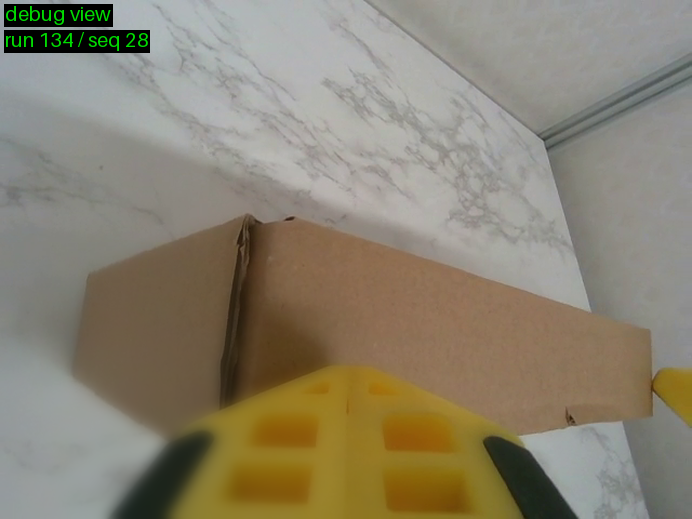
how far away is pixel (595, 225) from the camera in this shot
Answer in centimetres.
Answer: About 77 cm
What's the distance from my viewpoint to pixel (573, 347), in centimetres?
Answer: About 19 cm
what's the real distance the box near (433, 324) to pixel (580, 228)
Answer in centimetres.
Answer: About 78 cm
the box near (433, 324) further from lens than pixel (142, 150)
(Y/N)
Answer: N
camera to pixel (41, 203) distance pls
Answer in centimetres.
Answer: About 21 cm
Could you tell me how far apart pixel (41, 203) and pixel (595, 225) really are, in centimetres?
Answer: About 82 cm
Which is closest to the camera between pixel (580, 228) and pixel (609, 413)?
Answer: Pixel (609, 413)
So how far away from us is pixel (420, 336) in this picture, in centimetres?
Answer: About 13 cm
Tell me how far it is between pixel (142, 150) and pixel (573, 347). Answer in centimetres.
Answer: About 26 cm
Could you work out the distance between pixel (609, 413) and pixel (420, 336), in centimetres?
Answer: About 15 cm
